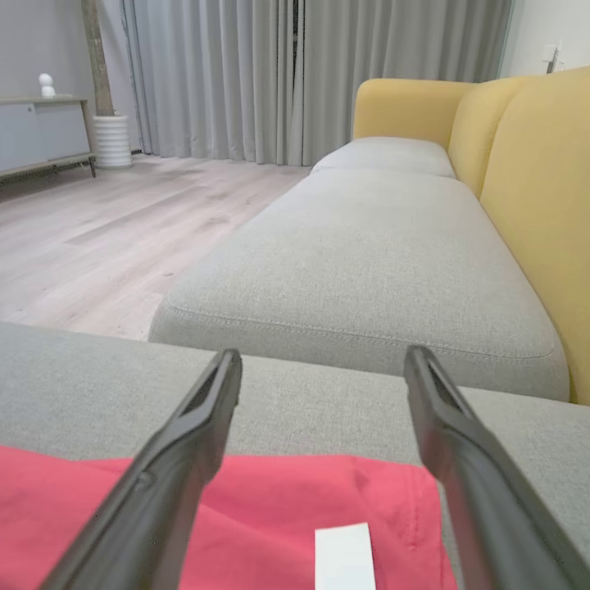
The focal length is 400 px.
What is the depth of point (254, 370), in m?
0.36
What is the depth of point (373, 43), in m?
2.94
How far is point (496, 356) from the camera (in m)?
0.47
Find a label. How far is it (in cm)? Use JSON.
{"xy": [344, 557], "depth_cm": 17.8}
